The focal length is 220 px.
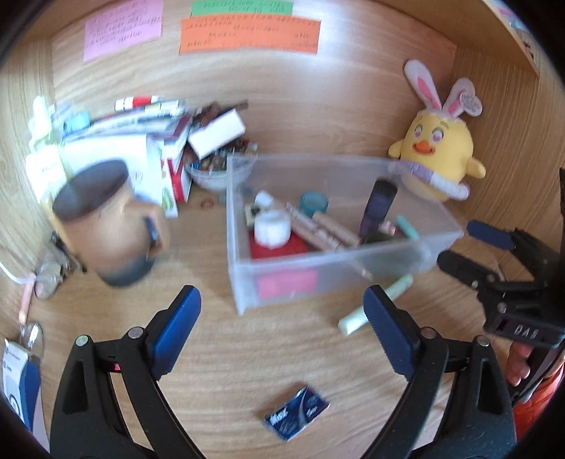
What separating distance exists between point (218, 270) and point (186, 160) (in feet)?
0.526

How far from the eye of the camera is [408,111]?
1.133 feet

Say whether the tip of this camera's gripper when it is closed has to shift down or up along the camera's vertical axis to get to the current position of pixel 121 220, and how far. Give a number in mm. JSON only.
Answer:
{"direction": "up", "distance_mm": 42}

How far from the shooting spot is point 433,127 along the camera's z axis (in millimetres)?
278

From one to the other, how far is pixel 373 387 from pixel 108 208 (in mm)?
274

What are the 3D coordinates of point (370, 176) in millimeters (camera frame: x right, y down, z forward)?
(134, -79, 304)

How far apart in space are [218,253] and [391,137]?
1.326 feet

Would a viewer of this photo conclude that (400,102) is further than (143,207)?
Yes

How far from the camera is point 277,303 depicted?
20.3 centimetres

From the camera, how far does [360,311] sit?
0.186 meters

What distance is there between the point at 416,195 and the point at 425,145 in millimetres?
115

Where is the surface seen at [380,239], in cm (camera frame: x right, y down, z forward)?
(10.6, 1.2, 21.8)

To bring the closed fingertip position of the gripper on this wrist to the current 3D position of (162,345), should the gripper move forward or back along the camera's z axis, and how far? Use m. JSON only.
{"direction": "back", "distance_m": 0.067}

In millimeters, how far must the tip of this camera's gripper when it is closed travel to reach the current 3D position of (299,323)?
82

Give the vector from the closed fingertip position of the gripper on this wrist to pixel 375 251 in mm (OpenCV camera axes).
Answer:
(75, -16, 32)

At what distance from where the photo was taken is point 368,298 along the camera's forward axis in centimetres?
10.0

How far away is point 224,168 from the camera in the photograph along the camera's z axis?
27.1 cm

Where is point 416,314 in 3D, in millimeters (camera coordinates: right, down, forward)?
(151, 97, 196)

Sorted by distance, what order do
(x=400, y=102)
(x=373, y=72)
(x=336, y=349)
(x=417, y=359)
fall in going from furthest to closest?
(x=400, y=102)
(x=373, y=72)
(x=336, y=349)
(x=417, y=359)

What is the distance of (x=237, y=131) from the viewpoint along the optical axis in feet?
0.861

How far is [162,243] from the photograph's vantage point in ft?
0.584

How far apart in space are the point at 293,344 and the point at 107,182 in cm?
21.8

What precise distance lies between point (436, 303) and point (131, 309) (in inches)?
13.69

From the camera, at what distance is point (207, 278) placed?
0.216 metres

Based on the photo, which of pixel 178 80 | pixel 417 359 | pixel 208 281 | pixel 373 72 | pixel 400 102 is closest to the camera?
pixel 417 359

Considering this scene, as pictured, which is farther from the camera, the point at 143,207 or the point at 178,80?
the point at 178,80

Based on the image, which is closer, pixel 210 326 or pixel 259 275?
pixel 259 275
